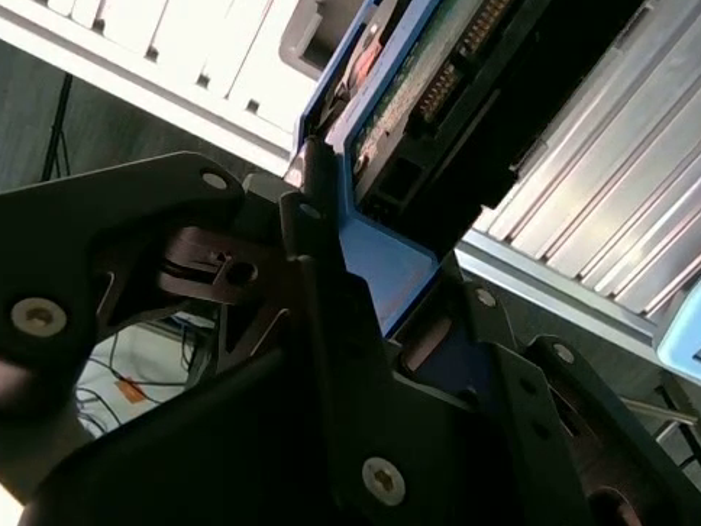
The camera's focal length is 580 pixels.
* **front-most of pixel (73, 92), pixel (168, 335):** pixel (73, 92)
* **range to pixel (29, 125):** 49 inches
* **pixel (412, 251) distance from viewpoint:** 5 inches
